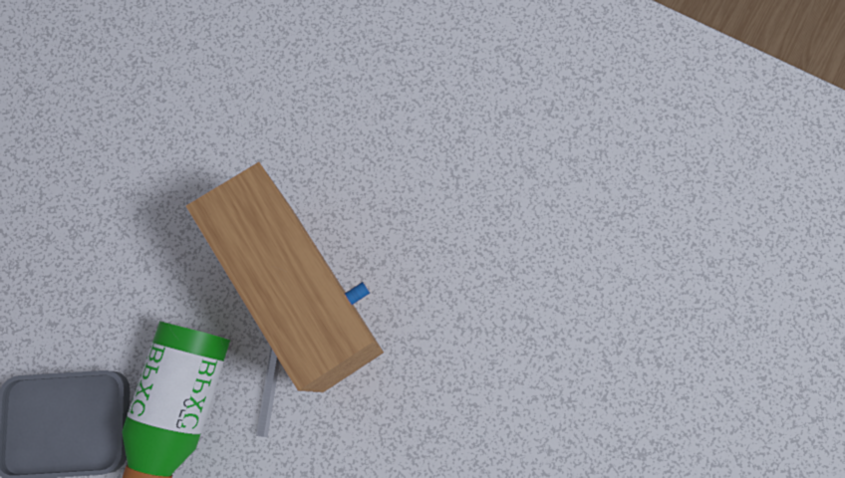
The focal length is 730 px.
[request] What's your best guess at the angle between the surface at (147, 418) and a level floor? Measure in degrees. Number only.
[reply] 9
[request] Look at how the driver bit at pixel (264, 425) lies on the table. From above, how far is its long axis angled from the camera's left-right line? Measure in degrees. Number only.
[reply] 83
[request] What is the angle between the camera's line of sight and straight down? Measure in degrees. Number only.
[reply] 13
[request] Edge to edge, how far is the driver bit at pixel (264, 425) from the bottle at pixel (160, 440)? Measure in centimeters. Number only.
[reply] 2.8
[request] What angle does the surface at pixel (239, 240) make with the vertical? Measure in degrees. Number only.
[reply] 90
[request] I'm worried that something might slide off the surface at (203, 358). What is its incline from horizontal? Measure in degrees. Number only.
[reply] 44
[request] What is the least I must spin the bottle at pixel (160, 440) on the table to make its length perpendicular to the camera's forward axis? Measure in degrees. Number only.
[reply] 75
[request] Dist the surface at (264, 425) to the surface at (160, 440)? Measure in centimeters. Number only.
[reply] 6.9
